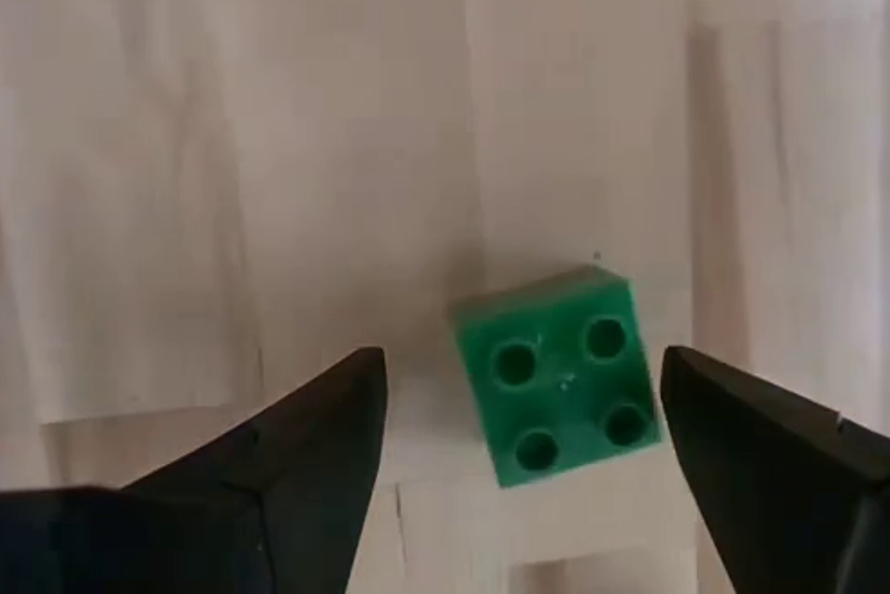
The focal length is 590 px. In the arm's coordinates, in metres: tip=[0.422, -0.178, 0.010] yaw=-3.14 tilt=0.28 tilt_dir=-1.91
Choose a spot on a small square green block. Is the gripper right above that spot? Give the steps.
Small square green block: pixel (560, 399)
Where the gripper would land: (534, 369)
Offset right in the image ≈ 0.003 m
Offset up in the image ≈ -0.003 m
Image right, in the arm's axes = (cos(yaw), sin(yaw)) = (cos(-3.14), sin(-3.14)) = (-1.000, -0.002)
Image up, in the arm's axes = (-sin(yaw), cos(yaw)) = (0.002, -1.000)
Move = offset right × image right + offset up × image up = 0.003 × (-1.000, -0.002) + (-0.003) × (0.002, -1.000) = (-0.003, 0.003) m
New position = tip + move = (0.422, -0.178) + (-0.003, 0.003) = (0.419, -0.175) m
Distance to move = √((-0.003)² + 0.003²) = 0.004 m
Lined up (within 0.02 m)? 0.004 < 0.02, so yes
